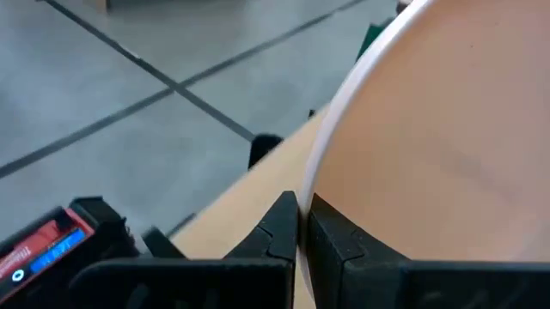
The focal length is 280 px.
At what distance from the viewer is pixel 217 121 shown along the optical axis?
176.6cm

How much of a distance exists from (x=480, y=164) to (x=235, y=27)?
9.393 ft

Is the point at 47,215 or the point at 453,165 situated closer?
the point at 453,165

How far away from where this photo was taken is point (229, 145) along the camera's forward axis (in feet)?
5.401

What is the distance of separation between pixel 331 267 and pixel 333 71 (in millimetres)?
2483

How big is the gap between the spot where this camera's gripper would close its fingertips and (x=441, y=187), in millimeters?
70

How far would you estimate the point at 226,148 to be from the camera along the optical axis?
5.339ft

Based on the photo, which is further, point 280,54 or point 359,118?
point 280,54

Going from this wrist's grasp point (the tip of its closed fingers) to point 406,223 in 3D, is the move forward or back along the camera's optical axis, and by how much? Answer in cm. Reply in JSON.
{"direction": "forward", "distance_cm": 1.9}

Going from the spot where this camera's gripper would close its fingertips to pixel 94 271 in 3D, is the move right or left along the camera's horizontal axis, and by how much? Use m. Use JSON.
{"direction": "left", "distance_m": 0.033}

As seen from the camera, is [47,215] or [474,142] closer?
[474,142]

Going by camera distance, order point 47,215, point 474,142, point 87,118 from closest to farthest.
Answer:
point 474,142 → point 47,215 → point 87,118

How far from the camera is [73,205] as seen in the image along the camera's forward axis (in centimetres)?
83.6

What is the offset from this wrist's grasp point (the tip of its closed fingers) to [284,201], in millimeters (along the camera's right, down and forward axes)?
(-8, -4, -15)

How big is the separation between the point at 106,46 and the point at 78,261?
192.1 cm

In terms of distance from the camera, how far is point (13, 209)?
1213 millimetres

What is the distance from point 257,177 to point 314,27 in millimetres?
2991

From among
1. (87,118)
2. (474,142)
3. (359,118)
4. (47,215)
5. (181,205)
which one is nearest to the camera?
(359,118)

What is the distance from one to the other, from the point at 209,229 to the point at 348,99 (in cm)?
18.6

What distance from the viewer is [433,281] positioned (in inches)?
1.40

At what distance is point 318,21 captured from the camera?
302.0 centimetres

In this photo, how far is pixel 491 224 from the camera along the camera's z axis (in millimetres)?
142

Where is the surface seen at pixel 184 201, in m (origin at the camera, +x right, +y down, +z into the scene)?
(-0.453, 0.217, 1.360)

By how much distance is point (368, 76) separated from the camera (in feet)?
0.275

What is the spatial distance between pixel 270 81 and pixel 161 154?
101.8 centimetres

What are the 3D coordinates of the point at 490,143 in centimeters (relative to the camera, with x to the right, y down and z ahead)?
(9.7, -0.6, 12.5)

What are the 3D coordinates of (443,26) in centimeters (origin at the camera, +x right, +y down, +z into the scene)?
(5.8, -4.6, 9.6)
